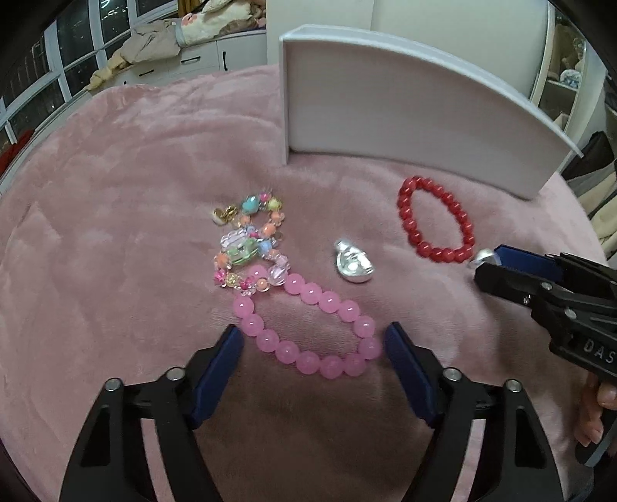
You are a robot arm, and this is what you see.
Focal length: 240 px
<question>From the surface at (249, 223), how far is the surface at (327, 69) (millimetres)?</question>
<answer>approx 113 millimetres</answer>
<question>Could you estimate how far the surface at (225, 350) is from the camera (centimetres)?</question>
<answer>About 9.1 centimetres.</answer>
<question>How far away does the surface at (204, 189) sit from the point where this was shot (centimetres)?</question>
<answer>16.3 centimetres, roughly.</answer>
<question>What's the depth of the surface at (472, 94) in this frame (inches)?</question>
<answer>Roughly 3.9 inches.</answer>
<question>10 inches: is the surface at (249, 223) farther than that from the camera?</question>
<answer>No.</answer>
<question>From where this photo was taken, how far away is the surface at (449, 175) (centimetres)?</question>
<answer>Close to 17.0 centimetres.</answer>
